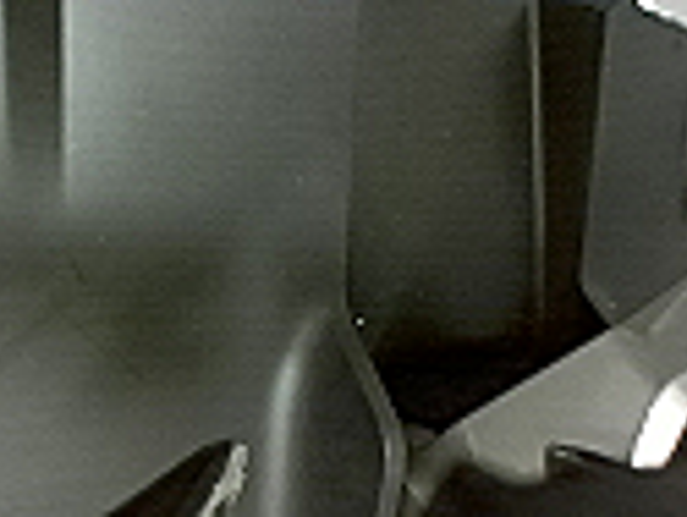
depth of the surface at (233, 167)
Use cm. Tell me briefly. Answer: Close to 19.9 centimetres.
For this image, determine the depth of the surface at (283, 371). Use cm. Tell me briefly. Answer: The surface at (283, 371) sits about 21.4 centimetres away.
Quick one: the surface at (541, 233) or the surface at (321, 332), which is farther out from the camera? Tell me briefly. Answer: The surface at (541, 233), it's more distant.
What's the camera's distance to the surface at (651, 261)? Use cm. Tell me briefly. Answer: That's 40.6 centimetres.
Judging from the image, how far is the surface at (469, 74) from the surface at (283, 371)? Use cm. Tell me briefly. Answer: I'd say 22.5 centimetres.
